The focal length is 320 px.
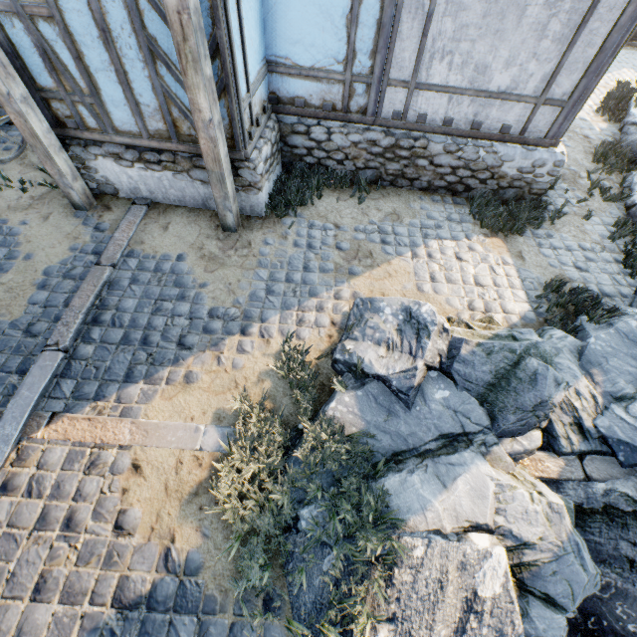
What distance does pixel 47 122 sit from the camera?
14.8 ft

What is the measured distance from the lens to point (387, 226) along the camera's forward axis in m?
5.64

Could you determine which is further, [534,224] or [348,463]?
[534,224]

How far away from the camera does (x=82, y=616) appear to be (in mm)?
2707

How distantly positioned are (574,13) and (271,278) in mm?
5290

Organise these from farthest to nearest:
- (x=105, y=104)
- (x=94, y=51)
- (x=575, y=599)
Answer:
(x=105, y=104) → (x=94, y=51) → (x=575, y=599)

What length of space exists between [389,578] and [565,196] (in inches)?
290

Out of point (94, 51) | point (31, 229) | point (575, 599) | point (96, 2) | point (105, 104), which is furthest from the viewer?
point (31, 229)

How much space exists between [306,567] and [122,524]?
1.81 metres

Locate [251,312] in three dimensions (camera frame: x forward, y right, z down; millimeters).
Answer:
(4500, -949, -91)

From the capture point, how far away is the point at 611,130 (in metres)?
8.05

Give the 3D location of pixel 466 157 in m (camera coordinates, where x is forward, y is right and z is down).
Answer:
(5.61, 2.60, -2.83)

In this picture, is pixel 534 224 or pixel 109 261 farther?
pixel 534 224

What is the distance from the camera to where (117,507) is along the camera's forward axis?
10.3 feet

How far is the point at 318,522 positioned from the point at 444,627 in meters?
1.28

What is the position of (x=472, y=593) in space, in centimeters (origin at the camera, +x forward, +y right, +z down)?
(268, 129, 232)

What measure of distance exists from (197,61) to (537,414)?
5.34m

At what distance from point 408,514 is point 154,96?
230 inches

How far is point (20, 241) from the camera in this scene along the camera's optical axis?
5.02 m

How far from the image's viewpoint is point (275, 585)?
9.45 ft

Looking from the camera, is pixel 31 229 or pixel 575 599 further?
pixel 31 229

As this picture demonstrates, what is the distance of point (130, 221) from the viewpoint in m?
5.30

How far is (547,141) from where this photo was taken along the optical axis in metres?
5.35
